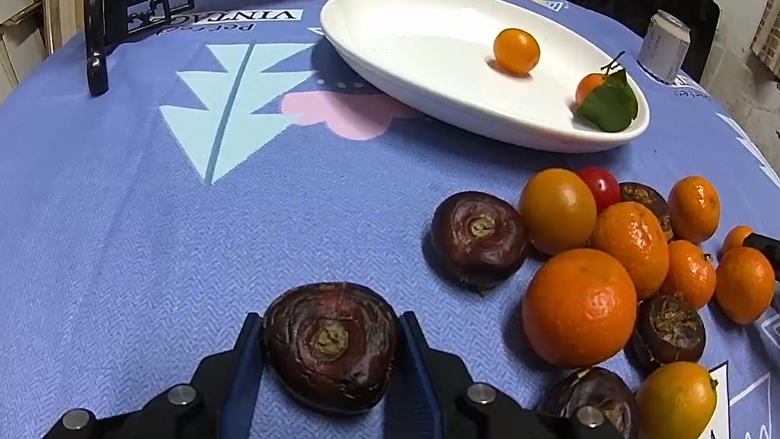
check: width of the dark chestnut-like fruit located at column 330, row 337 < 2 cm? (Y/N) N
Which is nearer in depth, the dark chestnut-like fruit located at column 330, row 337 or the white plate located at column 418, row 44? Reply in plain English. Looks like the dark chestnut-like fruit.
